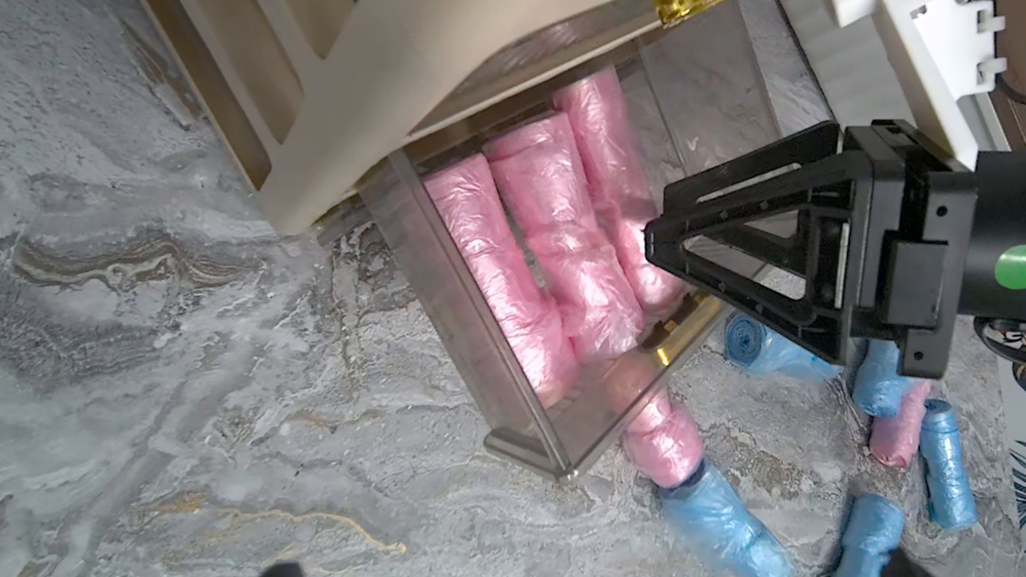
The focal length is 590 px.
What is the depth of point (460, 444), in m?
0.326
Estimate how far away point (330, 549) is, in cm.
28.6
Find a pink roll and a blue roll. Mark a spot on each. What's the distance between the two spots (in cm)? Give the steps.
Pink roll: pixel (460, 188), depth ≈ 25.2 cm
Blue roll: pixel (713, 523), depth ≈ 37.7 cm
Gap across the image ≈ 22.7 cm
Depth gap = 37.7 − 25.2 = 12.5 cm
Total distance = √(gap across the image² + depth gap²) = √(22.7² + 12.5²) = 25.9 cm
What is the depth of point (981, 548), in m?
0.633
